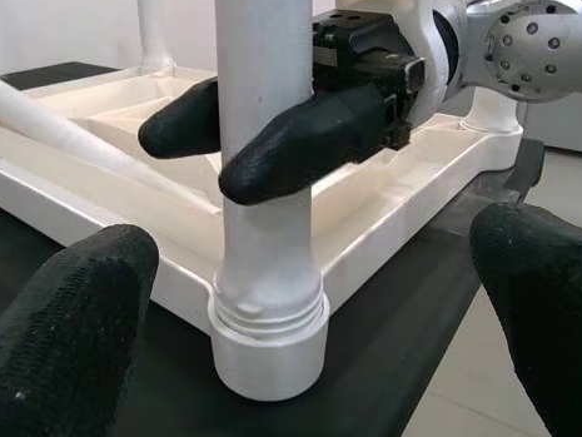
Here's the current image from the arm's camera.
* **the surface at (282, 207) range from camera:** 8 inches
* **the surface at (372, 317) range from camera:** 11 inches
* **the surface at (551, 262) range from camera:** 3 inches
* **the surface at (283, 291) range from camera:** 8 inches
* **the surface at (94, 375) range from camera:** 3 inches
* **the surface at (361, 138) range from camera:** 7 inches
